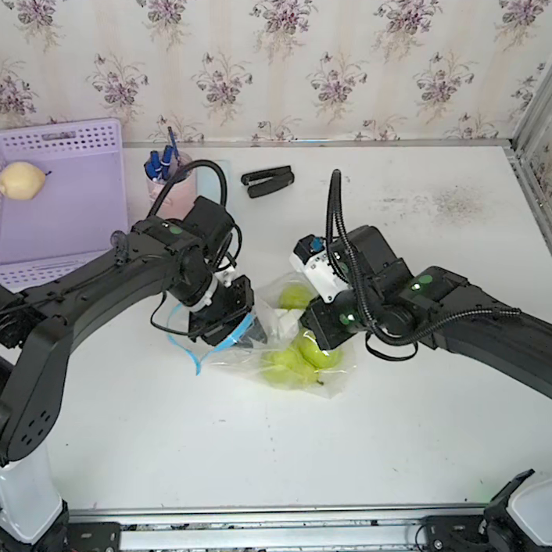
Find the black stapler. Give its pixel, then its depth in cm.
(268, 180), 113.7 cm
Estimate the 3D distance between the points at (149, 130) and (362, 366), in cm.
65.9
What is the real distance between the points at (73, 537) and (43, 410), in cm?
38.8
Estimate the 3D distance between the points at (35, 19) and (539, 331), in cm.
94.0
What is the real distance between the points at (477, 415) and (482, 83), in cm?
65.5
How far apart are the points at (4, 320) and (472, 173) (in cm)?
100.1
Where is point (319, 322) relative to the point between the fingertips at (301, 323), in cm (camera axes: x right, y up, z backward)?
1.2, 2.4, 10.5
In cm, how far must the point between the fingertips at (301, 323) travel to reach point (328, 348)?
11.3
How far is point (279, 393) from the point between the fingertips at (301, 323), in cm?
11.4
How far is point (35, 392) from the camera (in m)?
0.465
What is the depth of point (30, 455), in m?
0.499
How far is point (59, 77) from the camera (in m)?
1.135
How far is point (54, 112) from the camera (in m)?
1.206
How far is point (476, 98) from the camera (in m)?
1.191
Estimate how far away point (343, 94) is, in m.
1.190
